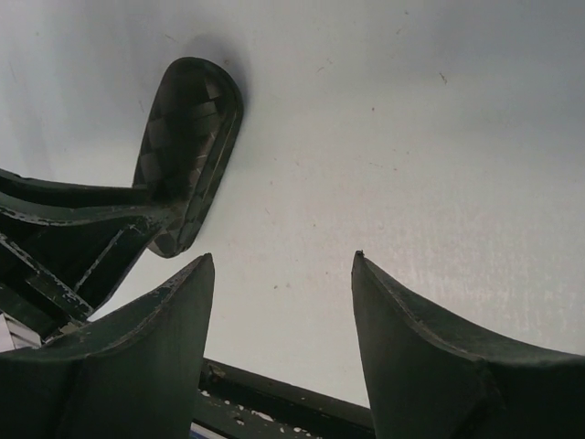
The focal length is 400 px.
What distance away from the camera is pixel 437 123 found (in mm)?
200

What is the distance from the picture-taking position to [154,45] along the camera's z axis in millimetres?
301

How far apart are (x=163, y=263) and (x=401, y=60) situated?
10.91 inches

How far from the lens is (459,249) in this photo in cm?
21.0

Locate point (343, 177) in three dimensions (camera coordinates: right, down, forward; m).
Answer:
(0.031, -0.025, 0.239)

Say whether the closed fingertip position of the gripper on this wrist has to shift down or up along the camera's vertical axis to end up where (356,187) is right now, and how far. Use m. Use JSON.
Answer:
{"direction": "up", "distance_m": 0.036}

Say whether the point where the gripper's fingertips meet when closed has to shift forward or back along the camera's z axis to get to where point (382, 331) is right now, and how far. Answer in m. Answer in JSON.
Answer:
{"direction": "back", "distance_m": 0.047}

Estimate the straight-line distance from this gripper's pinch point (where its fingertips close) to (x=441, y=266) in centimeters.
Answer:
11.1

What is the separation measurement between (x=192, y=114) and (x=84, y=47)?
0.180 metres

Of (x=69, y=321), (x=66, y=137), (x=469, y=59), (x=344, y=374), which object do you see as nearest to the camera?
(x=469, y=59)

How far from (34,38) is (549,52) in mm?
459

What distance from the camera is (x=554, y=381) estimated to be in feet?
0.141

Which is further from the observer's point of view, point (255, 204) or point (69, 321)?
point (255, 204)

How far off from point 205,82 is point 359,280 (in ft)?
0.590

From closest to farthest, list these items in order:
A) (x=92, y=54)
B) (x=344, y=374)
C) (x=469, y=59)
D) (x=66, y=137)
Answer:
(x=469, y=59) → (x=344, y=374) → (x=92, y=54) → (x=66, y=137)

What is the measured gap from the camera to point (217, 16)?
0.261m

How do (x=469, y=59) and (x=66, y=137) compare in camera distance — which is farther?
(x=66, y=137)

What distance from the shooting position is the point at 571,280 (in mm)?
184

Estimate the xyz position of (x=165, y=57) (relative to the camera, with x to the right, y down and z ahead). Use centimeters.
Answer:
(-9.7, -12.4, 29.8)

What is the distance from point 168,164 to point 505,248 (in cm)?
21.3

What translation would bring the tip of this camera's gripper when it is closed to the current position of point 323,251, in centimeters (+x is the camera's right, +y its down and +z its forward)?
(2.4, 0.5, 11.2)

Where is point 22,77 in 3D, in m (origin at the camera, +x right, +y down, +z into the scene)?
(-0.306, -0.161, 0.437)

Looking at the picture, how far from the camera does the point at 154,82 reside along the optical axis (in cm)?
31.3

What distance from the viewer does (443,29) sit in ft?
0.613

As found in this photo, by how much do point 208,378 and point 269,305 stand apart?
0.134m

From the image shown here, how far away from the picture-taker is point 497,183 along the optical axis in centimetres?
19.1
